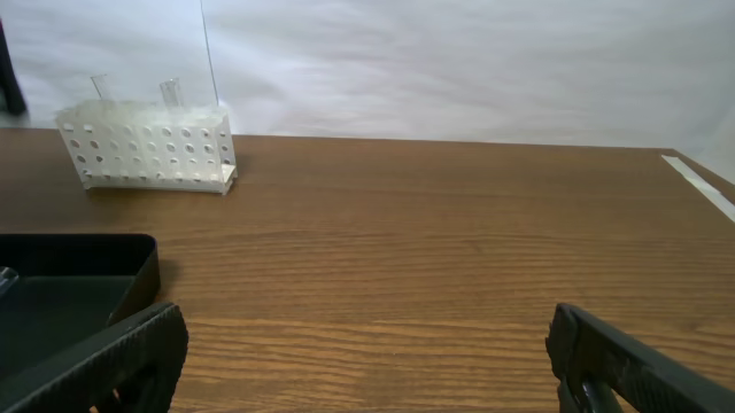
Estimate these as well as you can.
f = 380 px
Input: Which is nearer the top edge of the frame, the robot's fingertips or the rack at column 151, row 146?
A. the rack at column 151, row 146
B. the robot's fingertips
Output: A. the rack at column 151, row 146
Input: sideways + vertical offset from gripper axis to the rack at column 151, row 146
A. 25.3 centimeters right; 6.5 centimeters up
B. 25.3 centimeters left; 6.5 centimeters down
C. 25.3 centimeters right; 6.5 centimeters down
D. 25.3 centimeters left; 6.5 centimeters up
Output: B. 25.3 centimeters left; 6.5 centimeters down
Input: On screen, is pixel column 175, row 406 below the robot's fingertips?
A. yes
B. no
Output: A. yes
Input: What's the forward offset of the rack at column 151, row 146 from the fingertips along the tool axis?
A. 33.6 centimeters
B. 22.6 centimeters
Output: A. 33.6 centimeters
